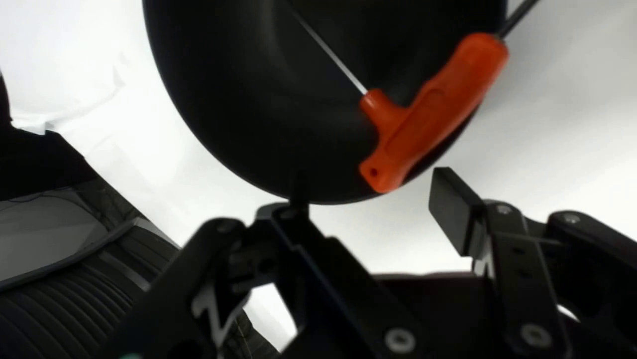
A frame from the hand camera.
the surface at (284, 48) z-depth	259 millimeters
the surface at (508, 318) z-depth	73 millimeters
the surface at (559, 135) z-depth	218 millimeters
the surface at (174, 185) z-depth	381 millimeters
the surface at (545, 102) z-depth	216 millimeters
